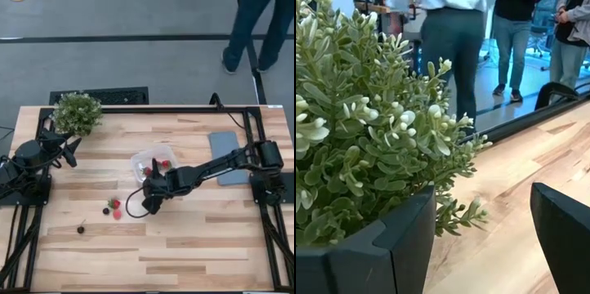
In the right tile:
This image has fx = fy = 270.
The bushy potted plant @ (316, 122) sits 6.7 cm from the gripper's fingertips.
